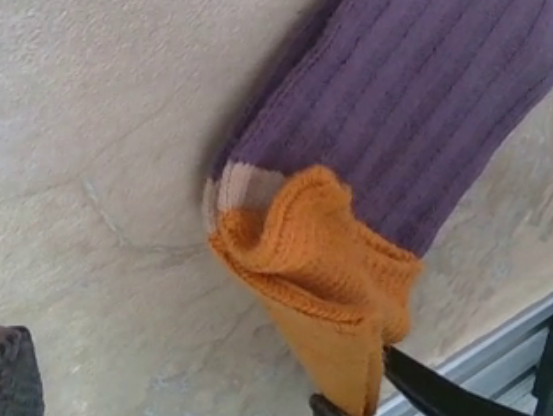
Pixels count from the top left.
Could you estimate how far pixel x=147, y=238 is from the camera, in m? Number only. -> 0.159
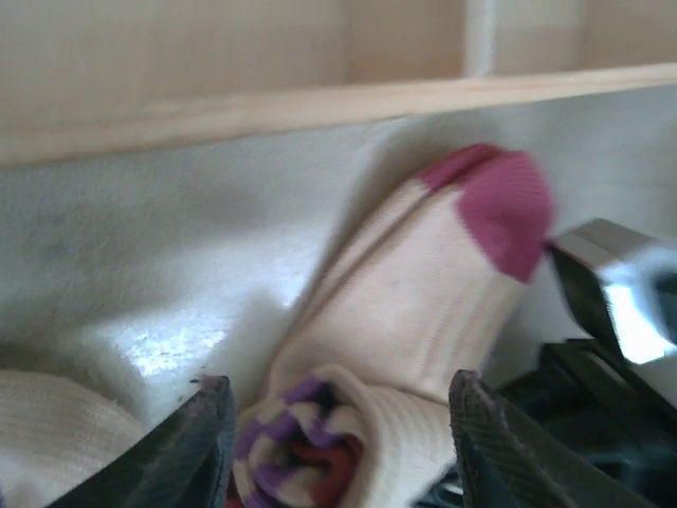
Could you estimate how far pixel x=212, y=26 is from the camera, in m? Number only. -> 0.100
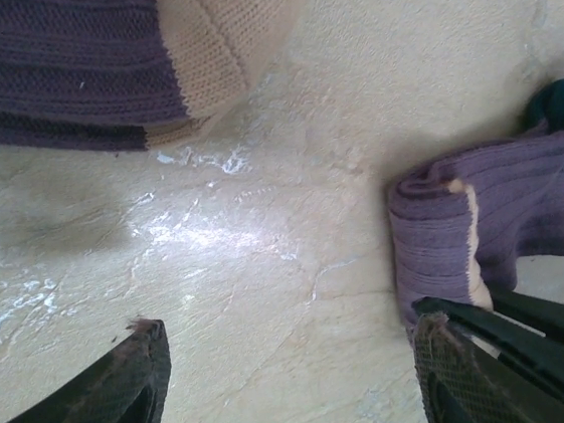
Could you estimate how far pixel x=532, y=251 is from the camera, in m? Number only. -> 0.218
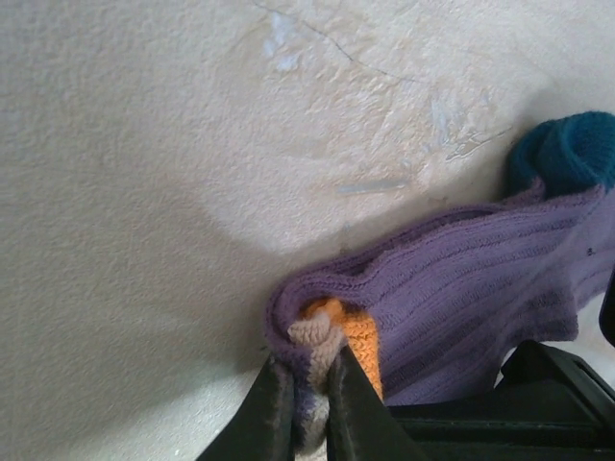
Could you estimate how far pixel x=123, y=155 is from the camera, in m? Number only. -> 0.068
